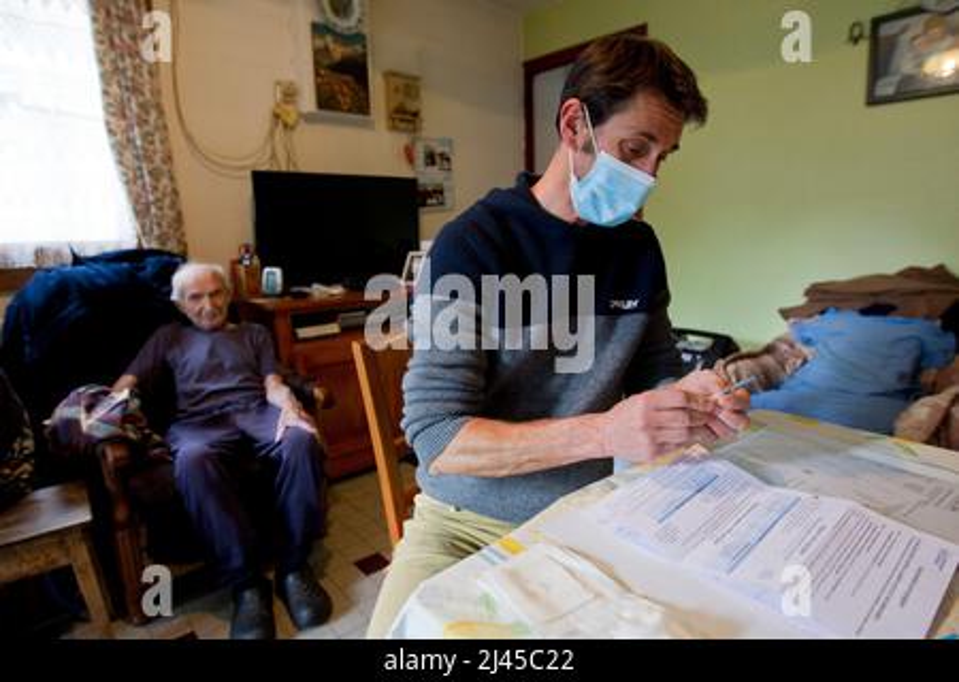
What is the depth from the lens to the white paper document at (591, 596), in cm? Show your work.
Opposite edges: (480, 582), (696, 638)
Physical span across the line of sight ~ 20.2 cm
Apparent span = sqrt((696 - 480)**2 + (638 - 582)**2) = 223 px
Focal length ~ 530 px
Distance from the camera = focal length * physical span / apparent span = 530 * 20.2 / 223 = 48.0 cm
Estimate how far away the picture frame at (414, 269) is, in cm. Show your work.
Opposite edges: (418, 250), (407, 283)
Physical span across the line of sight ~ 17.7 cm
Apparent span = sqrt((418 - 407)**2 + (283 - 250)**2) = 35 px
Distance from the camera = focal length * physical span / apparent span = 530 * 17.7 / 35 = 268.0 cm
